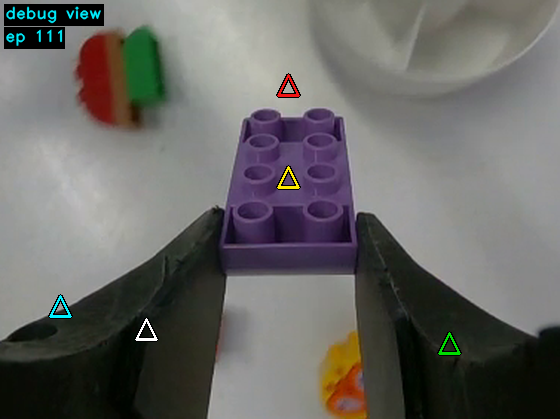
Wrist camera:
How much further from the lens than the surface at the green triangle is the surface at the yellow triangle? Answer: 8.3 centimetres
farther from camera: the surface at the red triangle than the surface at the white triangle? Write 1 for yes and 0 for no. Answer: 1
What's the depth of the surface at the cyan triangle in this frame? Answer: 41.5 centimetres
